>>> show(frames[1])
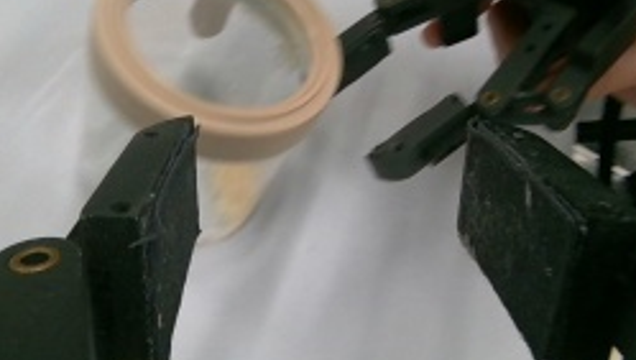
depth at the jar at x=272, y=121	161 millimetres
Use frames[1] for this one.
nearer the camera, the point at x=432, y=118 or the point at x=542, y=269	the point at x=542, y=269
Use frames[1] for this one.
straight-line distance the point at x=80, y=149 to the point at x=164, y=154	161 millimetres
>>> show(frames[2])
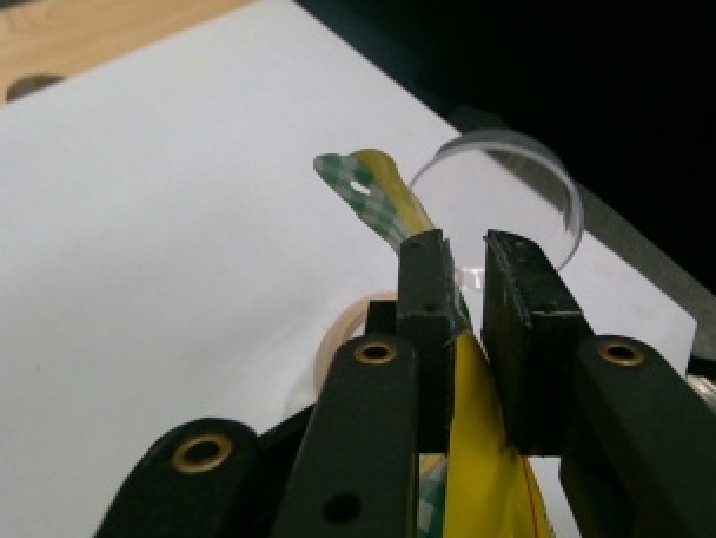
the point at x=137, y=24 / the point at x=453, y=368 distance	466 millimetres
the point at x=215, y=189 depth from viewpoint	362 millimetres
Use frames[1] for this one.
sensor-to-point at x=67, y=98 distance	239 millimetres
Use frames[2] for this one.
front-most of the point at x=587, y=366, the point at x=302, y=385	the point at x=587, y=366
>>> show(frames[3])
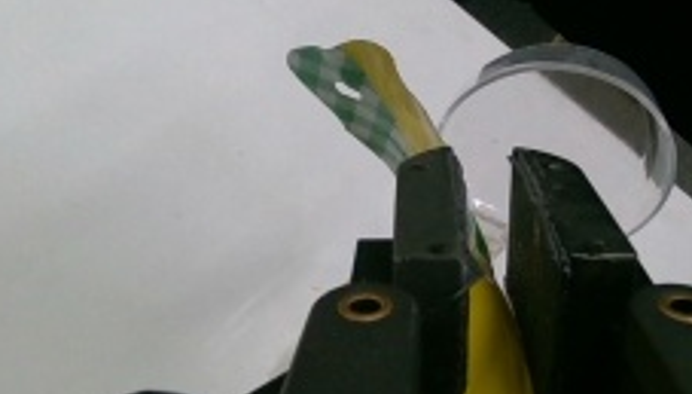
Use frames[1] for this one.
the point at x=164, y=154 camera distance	88 millimetres
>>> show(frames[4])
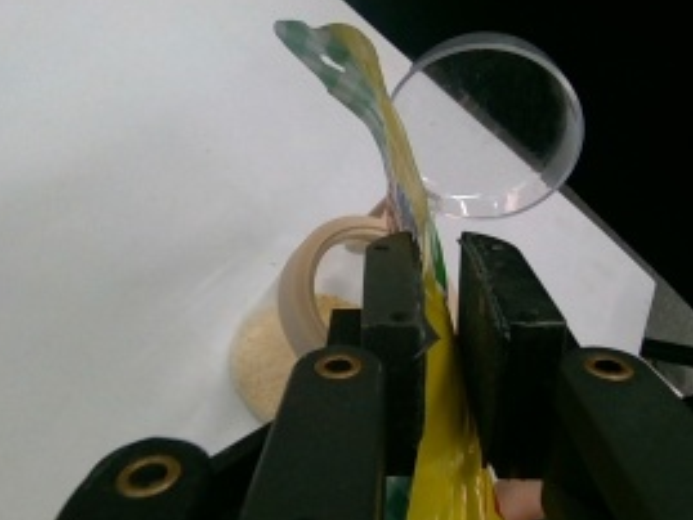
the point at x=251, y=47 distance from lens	400 millimetres
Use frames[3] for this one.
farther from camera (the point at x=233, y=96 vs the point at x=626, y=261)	the point at x=233, y=96
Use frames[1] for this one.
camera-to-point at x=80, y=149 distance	229 millimetres
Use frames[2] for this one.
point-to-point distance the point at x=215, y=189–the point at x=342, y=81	170 millimetres
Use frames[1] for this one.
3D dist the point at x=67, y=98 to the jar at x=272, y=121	127 millimetres
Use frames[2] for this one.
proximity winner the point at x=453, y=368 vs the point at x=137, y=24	the point at x=453, y=368
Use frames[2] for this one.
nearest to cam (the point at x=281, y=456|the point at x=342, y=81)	the point at x=281, y=456
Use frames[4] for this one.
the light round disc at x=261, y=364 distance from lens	289 millimetres
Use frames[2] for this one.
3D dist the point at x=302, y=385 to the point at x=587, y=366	257 millimetres
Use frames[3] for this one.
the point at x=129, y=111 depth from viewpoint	342 millimetres
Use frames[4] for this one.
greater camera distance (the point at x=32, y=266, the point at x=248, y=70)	the point at x=248, y=70
